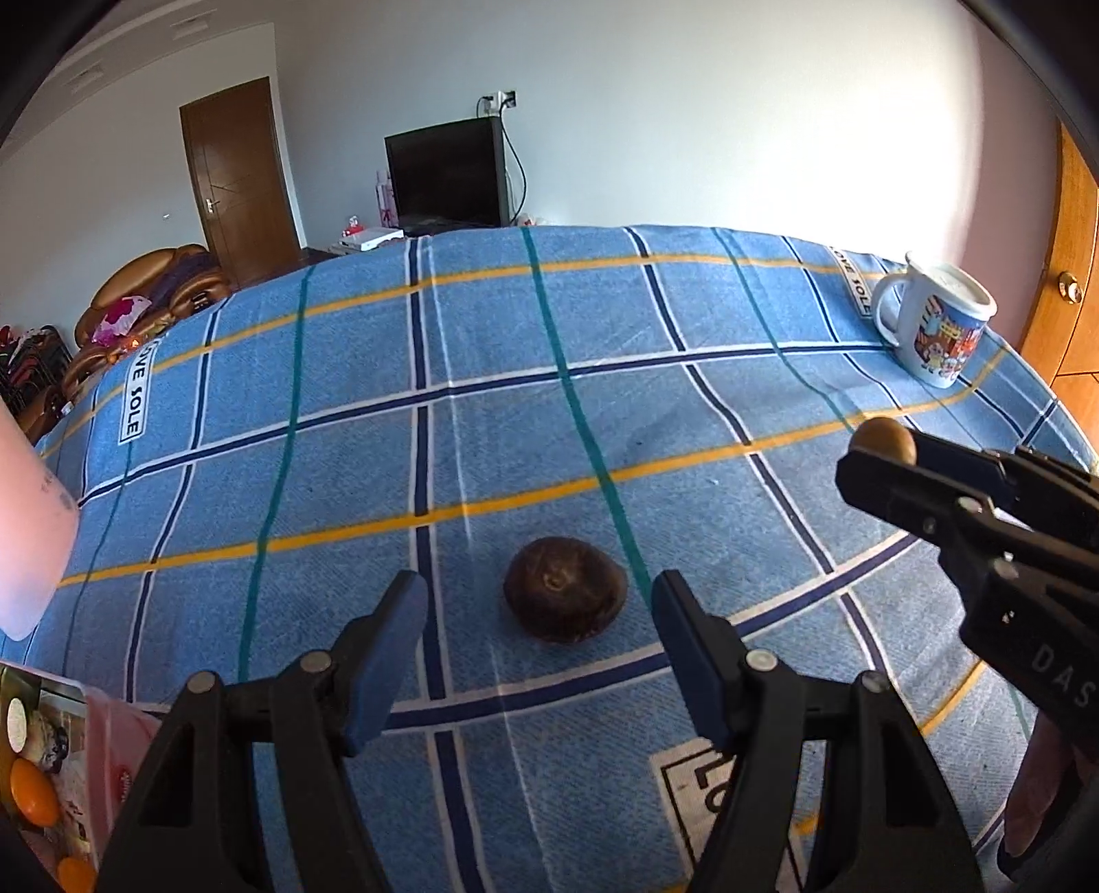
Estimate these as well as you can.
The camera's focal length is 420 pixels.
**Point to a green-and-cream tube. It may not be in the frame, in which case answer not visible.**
not visible

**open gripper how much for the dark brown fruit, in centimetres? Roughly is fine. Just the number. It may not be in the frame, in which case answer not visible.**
4

